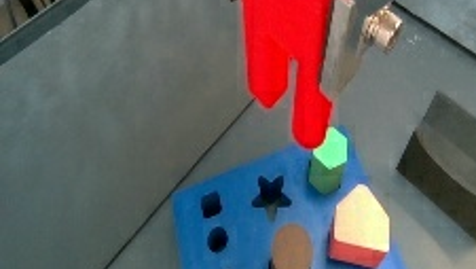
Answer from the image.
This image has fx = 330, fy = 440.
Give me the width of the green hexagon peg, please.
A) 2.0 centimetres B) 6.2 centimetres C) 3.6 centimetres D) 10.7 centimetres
C
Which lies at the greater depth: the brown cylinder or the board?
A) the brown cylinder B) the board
B
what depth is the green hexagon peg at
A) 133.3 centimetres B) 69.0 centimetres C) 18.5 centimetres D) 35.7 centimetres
D
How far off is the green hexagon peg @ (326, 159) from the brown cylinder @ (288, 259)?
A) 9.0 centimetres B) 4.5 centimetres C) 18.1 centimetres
A
